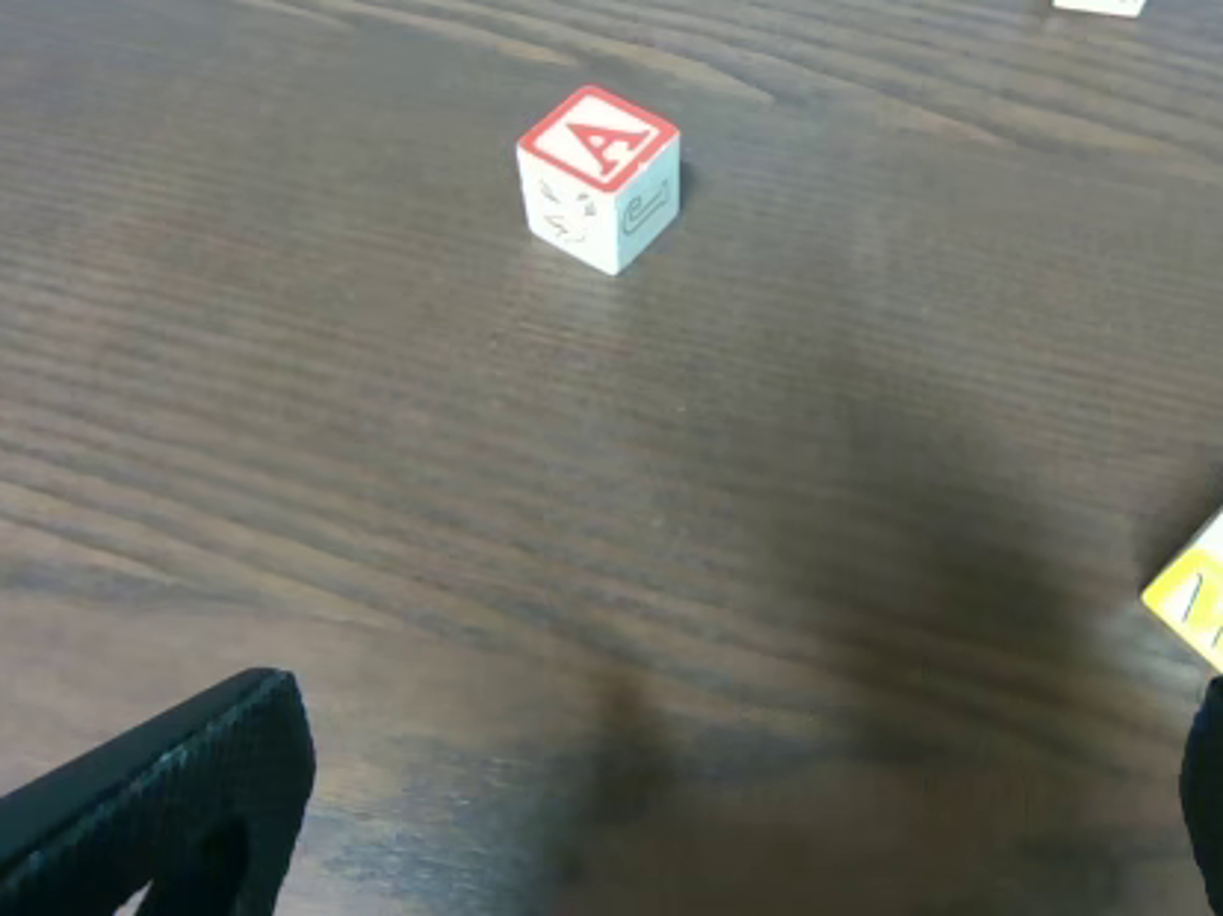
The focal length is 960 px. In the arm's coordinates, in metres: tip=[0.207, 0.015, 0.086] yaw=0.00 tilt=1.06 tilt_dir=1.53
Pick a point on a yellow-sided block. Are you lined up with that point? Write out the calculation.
Yellow-sided block: pixel (1200, 601)
Going straight down, the gripper lands at: (692, 870)
Gap right in the image ~ 0.101 m
Gap up in the image ~ 0.049 m
Image right, in the arm's axes = (cos(yaw), sin(yaw)) = (cos(0.00), sin(0.00)) = (1.000, 0.000)
Image up, in the arm's axes = (-sin(yaw), cos(yaw)) = (0.000, 1.000)
Move = gap right * image right + gap up * image up = 0.101 * (1.000, 0.000) + 0.049 * (0.000, 1.000) = (0.101, 0.049) m
New position = tip + move = (0.207, 0.015) + (0.101, 0.049) = (0.308, 0.064) m
Distance to move = sqrt(0.101**2 + 0.049**2) = 0.112 m
Lined up (within 0.02 m)? 0.112 >= 0.02, so no
